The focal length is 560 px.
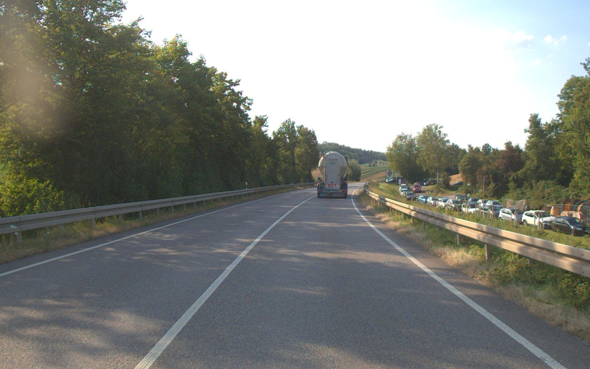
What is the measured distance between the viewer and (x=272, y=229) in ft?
60.0

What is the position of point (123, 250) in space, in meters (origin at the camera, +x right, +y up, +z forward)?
(-3.74, -1.38, 12.39)

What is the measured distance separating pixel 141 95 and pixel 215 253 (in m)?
20.1

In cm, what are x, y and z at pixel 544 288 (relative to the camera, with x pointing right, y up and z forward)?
(342, -136, 760)

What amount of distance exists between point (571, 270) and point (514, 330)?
1.86m

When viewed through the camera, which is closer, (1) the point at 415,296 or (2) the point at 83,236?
(1) the point at 415,296

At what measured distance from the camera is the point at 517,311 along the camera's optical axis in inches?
268

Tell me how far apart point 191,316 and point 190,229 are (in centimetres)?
1159

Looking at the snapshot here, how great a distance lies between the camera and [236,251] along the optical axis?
12432 mm

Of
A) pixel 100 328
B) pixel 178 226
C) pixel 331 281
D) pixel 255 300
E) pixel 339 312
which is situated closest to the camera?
pixel 100 328

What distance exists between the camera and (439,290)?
8.19 meters

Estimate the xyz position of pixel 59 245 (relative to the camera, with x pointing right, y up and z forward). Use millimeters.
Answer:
(-5254, -1302, 12722)

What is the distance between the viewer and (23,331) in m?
5.77

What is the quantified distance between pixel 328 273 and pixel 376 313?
2915 mm

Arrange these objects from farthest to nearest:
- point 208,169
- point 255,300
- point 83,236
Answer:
point 208,169, point 83,236, point 255,300

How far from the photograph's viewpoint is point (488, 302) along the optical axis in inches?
287

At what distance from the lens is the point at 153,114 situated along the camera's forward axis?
2739cm

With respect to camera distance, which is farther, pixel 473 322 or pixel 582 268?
pixel 582 268

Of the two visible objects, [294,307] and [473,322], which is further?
[294,307]

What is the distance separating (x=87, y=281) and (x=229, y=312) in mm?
3117

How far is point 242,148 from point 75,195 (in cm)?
2778

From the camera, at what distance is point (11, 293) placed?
7861 millimetres

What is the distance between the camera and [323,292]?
7888 millimetres
